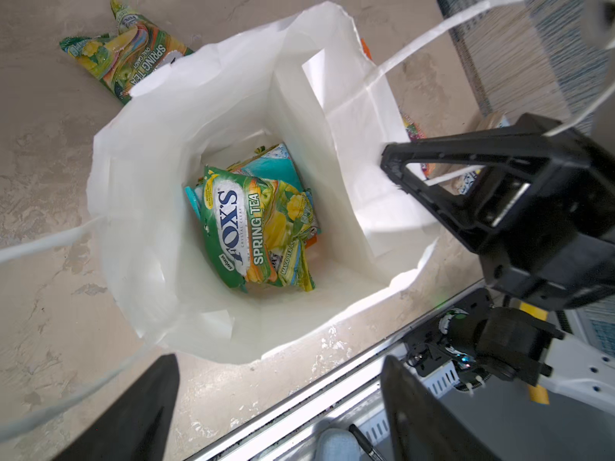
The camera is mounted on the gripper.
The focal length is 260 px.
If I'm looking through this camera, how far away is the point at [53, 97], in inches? Around 12.9in
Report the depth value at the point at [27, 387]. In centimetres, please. Around 29.5cm
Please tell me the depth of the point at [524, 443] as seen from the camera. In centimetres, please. Around 53.6cm
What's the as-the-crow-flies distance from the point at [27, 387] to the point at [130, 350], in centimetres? Around 12.4cm
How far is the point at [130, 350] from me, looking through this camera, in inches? Around 13.3in
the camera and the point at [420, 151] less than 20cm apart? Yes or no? Yes
